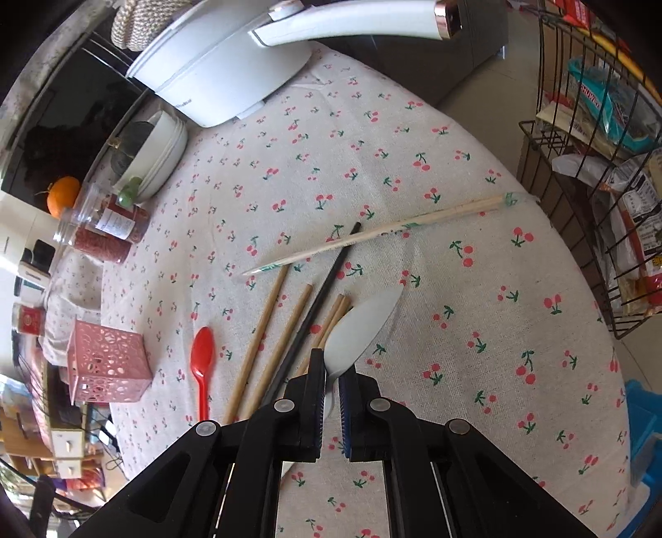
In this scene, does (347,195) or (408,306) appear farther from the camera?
(347,195)

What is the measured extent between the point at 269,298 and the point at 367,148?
5.64 inches

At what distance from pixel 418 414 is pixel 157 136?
44.2 centimetres

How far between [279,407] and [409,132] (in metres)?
0.210

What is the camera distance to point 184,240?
0.832ft

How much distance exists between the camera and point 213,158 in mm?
274

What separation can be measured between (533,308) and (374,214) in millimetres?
121

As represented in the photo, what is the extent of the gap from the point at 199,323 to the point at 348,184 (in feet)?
0.585

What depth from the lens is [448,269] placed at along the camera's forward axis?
0.140 m

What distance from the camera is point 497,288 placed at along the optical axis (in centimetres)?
12.4

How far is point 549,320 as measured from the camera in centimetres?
10.6

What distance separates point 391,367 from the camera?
0.461 feet

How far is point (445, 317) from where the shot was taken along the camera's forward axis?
135 mm

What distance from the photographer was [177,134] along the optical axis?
11.17 inches

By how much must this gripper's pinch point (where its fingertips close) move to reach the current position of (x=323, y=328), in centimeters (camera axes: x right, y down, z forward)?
(-0.7, -1.2, 3.5)

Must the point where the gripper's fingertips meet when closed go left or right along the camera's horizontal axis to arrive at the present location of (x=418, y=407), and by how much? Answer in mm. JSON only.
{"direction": "right", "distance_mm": 47}

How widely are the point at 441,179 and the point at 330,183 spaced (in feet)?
0.281

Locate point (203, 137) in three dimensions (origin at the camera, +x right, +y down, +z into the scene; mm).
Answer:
(-202, -240, 307)

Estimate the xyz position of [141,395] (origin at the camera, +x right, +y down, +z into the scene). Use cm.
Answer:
(-24.2, 13.2, 23.4)

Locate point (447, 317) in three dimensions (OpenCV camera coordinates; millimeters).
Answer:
(65, 15, 134)

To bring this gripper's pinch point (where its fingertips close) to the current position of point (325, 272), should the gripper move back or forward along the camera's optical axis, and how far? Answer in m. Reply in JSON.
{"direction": "forward", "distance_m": 0.044}

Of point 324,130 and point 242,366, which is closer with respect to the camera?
point 242,366

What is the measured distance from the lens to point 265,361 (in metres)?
0.175

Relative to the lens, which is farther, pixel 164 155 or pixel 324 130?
pixel 164 155

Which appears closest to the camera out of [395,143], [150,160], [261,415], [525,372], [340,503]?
[261,415]

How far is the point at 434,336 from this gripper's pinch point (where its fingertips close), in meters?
0.058

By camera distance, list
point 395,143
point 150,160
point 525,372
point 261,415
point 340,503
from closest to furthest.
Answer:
point 261,415
point 525,372
point 340,503
point 395,143
point 150,160
